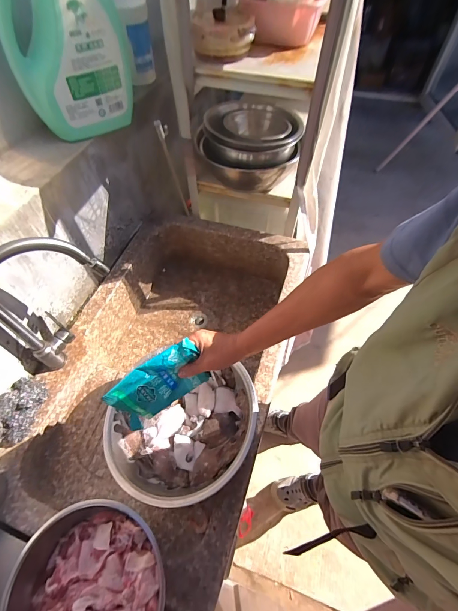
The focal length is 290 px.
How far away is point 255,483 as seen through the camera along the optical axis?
3.902ft

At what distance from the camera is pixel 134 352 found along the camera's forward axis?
0.92 meters

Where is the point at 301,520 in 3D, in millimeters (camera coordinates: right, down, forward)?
(274, 806, 1108)

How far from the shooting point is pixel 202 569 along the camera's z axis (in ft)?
1.66

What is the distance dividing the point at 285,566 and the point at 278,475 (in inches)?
11.26

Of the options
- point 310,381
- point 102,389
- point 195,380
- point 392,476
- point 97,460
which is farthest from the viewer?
point 310,381

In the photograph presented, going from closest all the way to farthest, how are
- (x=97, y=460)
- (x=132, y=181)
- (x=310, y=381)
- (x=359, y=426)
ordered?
1. (x=359, y=426)
2. (x=97, y=460)
3. (x=132, y=181)
4. (x=310, y=381)

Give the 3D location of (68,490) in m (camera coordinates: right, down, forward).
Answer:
(-0.340, 0.391, 0.623)

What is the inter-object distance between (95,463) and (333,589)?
974 mm

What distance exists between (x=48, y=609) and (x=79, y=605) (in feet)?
0.19

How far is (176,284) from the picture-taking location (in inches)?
42.01

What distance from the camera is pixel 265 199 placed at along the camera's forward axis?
0.89m

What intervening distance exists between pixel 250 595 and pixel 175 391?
840 mm

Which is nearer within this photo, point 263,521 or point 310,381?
point 263,521

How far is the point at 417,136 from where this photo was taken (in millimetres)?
2076

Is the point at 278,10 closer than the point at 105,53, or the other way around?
the point at 105,53

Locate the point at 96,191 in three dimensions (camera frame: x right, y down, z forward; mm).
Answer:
(-329, -283, 733)

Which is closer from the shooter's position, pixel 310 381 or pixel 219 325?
pixel 219 325

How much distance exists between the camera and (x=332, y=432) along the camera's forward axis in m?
0.46

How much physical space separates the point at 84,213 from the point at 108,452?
1.785ft

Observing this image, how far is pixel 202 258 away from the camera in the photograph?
1.08 meters

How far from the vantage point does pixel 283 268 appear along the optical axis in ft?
3.07

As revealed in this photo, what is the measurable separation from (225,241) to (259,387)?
0.49 meters
